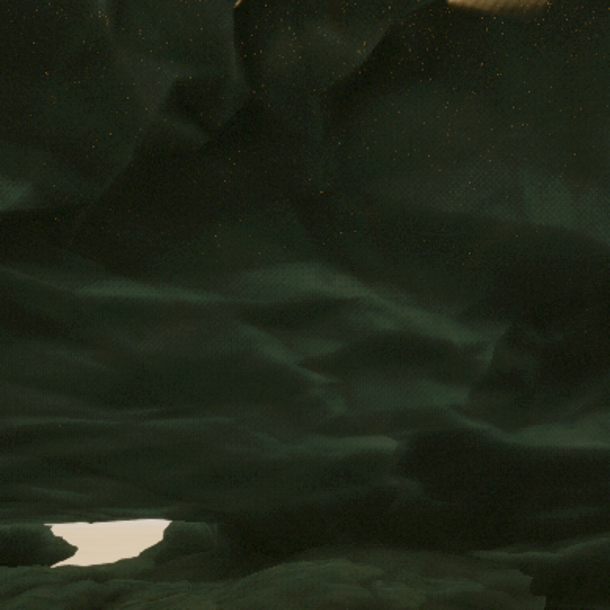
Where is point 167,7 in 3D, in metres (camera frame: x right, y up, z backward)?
(-1.00, 2.15, -3.85)

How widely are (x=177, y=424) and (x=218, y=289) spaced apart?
331cm

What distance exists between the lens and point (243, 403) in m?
7.48

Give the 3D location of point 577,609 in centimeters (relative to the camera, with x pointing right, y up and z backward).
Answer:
(704, -787, -1220)

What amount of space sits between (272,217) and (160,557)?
1230 centimetres

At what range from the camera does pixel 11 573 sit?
1100 cm

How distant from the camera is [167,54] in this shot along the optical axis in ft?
13.3

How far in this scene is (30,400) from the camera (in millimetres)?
6596

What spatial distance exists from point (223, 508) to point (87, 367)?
20.4 ft

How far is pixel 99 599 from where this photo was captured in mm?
8955

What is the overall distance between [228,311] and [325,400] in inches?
117

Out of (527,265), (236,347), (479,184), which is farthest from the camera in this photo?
(236,347)

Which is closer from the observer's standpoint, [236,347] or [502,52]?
[502,52]

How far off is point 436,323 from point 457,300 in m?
0.59

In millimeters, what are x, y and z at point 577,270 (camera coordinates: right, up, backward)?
(3320, 402, -6008)

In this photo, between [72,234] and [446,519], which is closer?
[72,234]

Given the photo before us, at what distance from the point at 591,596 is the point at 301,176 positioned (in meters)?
14.8

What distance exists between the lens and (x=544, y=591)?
523 inches

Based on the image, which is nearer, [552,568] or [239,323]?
[239,323]

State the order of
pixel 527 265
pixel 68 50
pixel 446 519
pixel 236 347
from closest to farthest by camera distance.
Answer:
pixel 68 50 < pixel 527 265 < pixel 236 347 < pixel 446 519

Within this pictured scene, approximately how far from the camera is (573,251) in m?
5.89

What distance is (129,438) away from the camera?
7.82 m

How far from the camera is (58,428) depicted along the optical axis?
729cm
